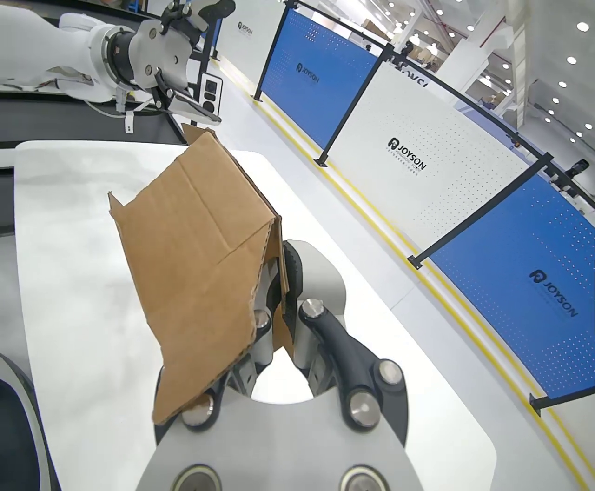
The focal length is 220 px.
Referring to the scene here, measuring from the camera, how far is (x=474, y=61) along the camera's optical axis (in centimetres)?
300.6

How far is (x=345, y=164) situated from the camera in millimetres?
2262

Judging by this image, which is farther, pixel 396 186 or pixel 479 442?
pixel 396 186

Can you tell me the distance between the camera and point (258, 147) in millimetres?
2107

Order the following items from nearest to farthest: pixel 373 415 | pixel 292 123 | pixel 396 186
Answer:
pixel 373 415 → pixel 396 186 → pixel 292 123

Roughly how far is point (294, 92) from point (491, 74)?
138.35 inches

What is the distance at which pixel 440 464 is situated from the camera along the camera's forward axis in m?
0.351

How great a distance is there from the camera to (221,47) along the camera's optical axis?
117.75 inches

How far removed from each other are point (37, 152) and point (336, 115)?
231.0 centimetres

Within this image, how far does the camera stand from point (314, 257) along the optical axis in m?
0.104

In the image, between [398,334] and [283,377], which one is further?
[398,334]

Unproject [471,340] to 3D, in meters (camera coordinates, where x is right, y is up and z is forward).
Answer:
(1.440, -0.748, 1.638)

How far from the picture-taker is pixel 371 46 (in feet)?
6.038

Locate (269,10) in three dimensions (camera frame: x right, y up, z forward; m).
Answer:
(-0.167, 2.639, 2.355)

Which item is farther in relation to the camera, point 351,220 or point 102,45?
point 351,220

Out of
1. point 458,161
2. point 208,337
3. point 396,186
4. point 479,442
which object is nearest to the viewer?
point 208,337

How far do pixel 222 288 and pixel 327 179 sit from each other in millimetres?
2370

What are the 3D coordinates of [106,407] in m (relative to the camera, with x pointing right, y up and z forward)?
(-0.201, -0.186, 0.245)

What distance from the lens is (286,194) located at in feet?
2.226

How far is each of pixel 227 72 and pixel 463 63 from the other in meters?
3.591

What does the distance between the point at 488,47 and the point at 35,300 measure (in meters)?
5.180

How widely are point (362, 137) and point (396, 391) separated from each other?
237.3 centimetres

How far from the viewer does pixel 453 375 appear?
134.8 cm
